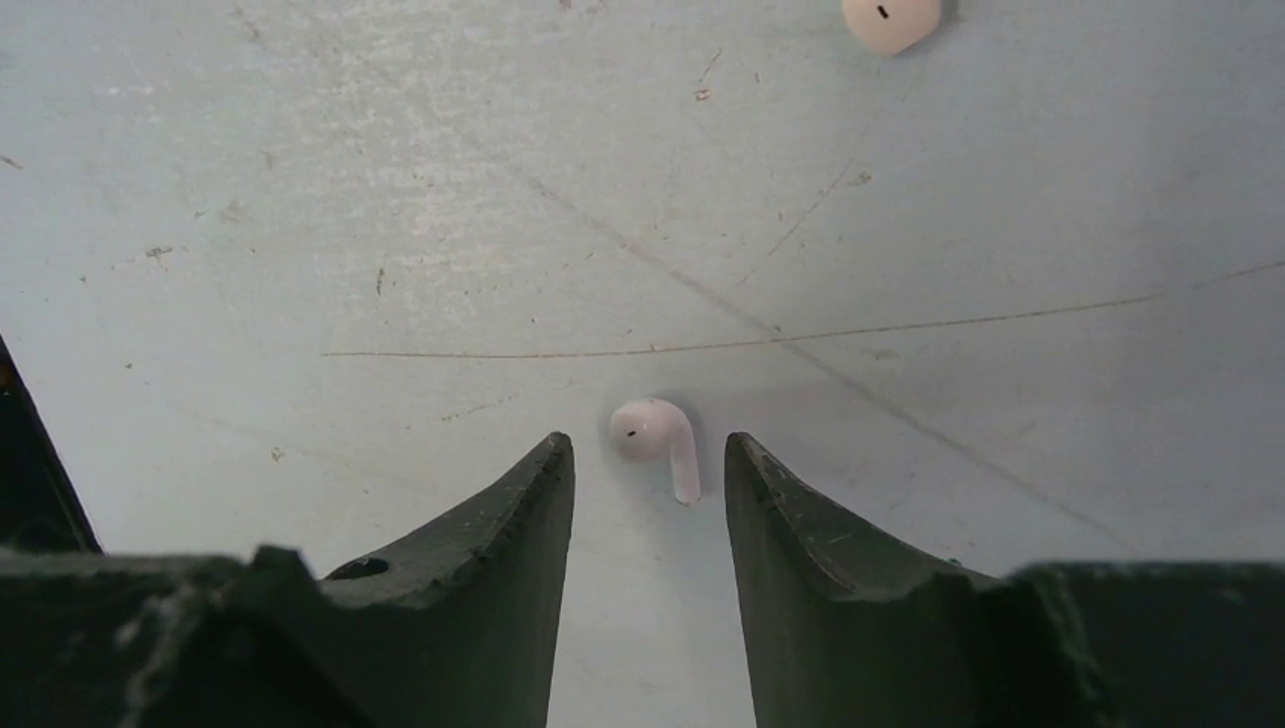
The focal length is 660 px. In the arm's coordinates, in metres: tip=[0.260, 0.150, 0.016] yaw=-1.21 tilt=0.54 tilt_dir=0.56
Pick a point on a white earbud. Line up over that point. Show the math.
White earbud: at (649, 431)
Where the gripper would land: (649, 427)
Error right in the image: about 0.001 m
Error up in the image: about 0.000 m
Image right, in the arm's axes = (cos(yaw), sin(yaw)) = (cos(-1.21), sin(-1.21)) = (0.353, -0.936)
Image up, in the arm's axes = (-sin(yaw), cos(yaw)) = (0.936, 0.353)
Move = error right * image right + error up * image up = 0.001 * (0.353, -0.936) + 0.000 * (0.936, 0.353) = (0.000, -0.001) m
New position = tip + move = (0.260, 0.150) + (0.000, -0.001) = (0.260, 0.149) m
Distance to move = sqrt(0.000^2 + (-0.001)^2) = 0.001 m
Already lined up (within 0.02 m)? 0.001 < 0.02, so yes
